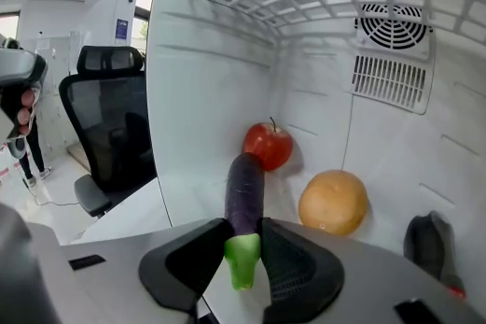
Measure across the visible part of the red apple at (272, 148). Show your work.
True span ≈ 7.7 cm
Opposite edges: (250, 128), (287, 161)
Span in the image = √((287 − 250)² + (161 − 128)²) = 50 px
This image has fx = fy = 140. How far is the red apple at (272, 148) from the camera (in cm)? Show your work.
Distance from the camera = focal length × true span ÷ span in the image = 140 × 7.7 ÷ 50 = 21.6 cm
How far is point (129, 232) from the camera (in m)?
0.160
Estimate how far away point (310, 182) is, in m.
0.142
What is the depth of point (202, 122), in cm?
19.9
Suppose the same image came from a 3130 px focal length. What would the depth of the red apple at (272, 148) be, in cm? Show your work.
Distance from the camera = focal length × true span ÷ span in the image = 3130 × 7.7 ÷ 50 = 482.0 cm
